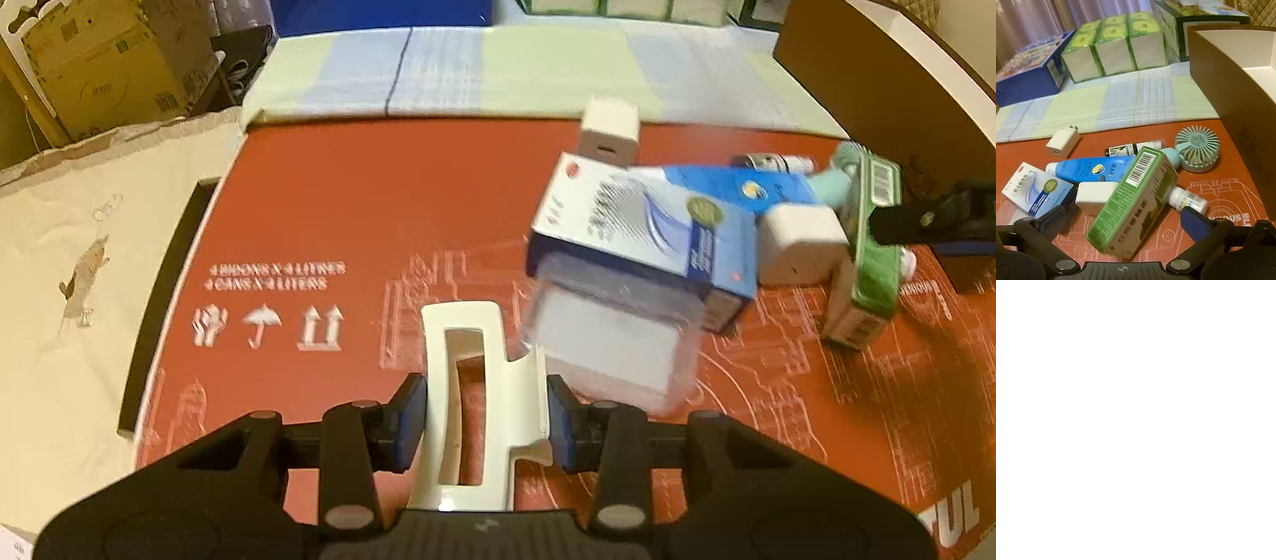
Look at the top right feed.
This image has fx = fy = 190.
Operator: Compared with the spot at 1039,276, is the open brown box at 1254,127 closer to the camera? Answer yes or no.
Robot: No
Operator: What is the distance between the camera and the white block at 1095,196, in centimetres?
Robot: The camera is 20.9 cm from the white block at 1095,196.
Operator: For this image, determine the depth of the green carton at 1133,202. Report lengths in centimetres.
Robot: Roughly 17.4 cm from the viewpoint.
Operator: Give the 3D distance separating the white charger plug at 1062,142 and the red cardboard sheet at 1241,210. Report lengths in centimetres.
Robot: approx 28.9 cm
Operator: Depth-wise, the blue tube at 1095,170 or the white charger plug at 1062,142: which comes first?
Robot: The blue tube.
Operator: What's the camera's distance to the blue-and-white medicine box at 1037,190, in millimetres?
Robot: It's roughly 235 mm from the lens.
